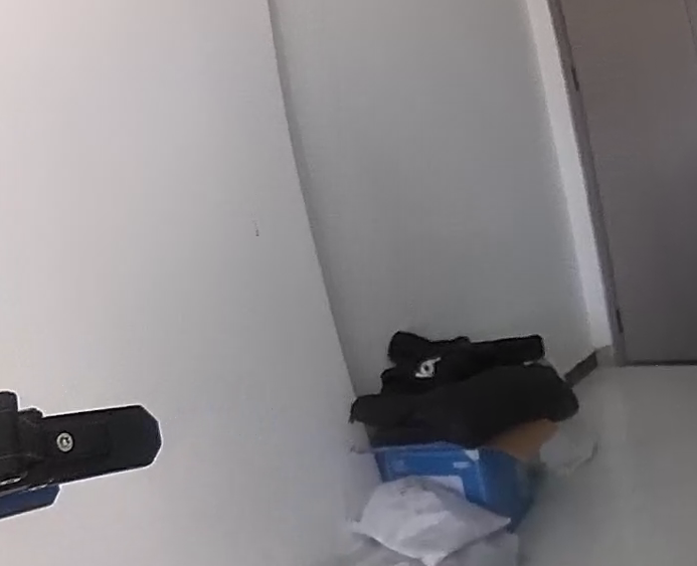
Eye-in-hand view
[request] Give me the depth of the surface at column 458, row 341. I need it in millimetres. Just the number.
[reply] 1732
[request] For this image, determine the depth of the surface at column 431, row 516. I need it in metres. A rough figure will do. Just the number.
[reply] 1.25
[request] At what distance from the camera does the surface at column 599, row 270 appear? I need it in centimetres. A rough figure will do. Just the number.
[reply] 245
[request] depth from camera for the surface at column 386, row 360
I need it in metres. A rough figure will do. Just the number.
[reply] 1.62
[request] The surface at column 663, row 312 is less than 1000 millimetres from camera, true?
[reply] No.
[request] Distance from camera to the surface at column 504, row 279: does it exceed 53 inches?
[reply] Yes.
